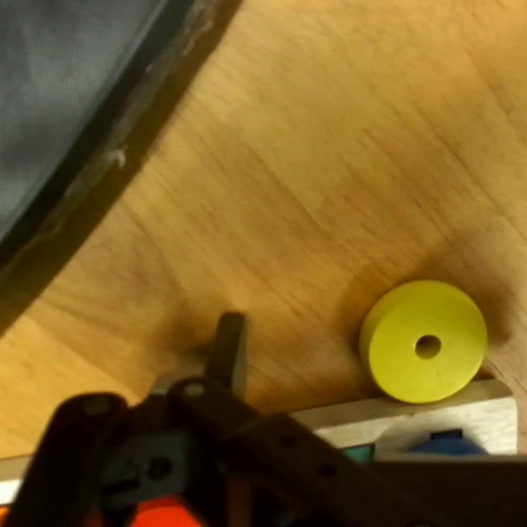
<question>I want to know how far the yellow disc at pixel (x=423, y=331) is from the camera.</question>
<answer>15.5 cm</answer>
<question>How wide is the yellow disc at pixel (x=423, y=331) from the gripper's point of view?</question>
<answer>3.7 cm</answer>
